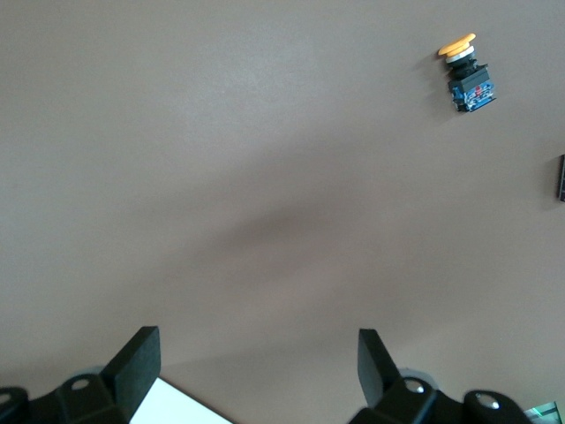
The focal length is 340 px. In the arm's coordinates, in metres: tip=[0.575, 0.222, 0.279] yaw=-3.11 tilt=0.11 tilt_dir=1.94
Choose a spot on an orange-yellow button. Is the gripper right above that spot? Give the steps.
Orange-yellow button: at (465, 71)
Going straight down, the gripper lands at: (265, 211)
Offset right in the image ≈ 0.230 m
Offset up in the image ≈ 0.167 m
Image right, in the arm's axes = (cos(yaw), sin(yaw)) = (cos(-3.11), sin(-3.11)) = (-1.000, -0.032)
Image up, in the arm's axes = (-sin(yaw), cos(yaw)) = (0.032, -1.000)
Move = offset right * image right + offset up * image up = 0.230 * (-1.000, -0.032) + 0.167 * (0.032, -1.000) = (-0.225, -0.174) m
Target = tip + move = (0.575, 0.222) + (-0.225, -0.174) = (0.350, 0.048) m
Distance to move = sqrt((-0.225)^2 + (-0.174)^2) = 0.284 m
Lined up (within 0.02 m)? 0.284 >= 0.02, so no
